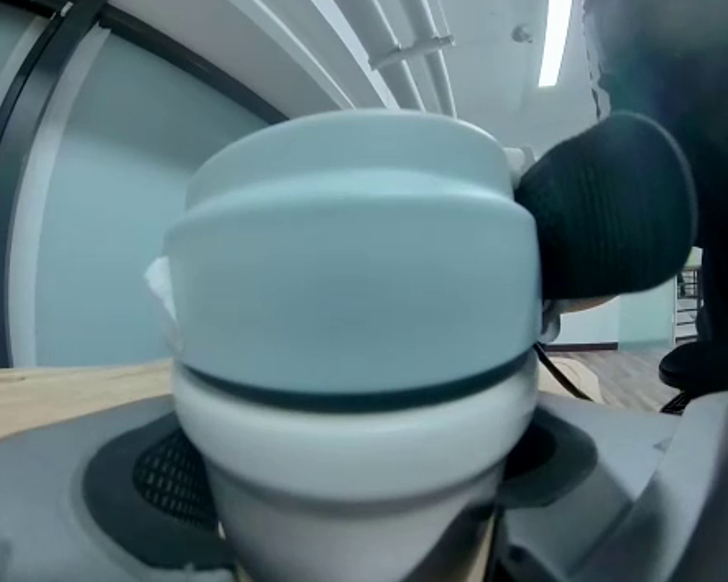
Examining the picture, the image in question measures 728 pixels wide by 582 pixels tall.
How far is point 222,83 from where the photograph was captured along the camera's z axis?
29.25 inches

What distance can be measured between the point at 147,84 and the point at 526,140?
381.1cm

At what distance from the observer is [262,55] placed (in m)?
0.672

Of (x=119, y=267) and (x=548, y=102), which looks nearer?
(x=119, y=267)

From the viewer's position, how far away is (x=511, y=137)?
2.693m

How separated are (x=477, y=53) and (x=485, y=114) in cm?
109.2

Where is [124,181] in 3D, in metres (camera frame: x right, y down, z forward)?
(-0.743, -0.328, 0.530)

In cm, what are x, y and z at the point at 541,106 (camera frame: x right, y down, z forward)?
(241.0, -239.2, 240.2)

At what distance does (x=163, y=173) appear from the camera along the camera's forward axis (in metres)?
0.647

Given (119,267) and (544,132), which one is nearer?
(119,267)

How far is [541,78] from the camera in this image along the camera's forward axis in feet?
5.148

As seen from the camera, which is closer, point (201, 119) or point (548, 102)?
point (201, 119)

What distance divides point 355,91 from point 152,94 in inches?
40.99

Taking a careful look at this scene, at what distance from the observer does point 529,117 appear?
256.2 centimetres

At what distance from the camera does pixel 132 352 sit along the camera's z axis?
588 millimetres

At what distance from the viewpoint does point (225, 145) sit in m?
0.864

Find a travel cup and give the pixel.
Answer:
(352, 574)

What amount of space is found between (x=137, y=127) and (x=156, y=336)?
2.322ft
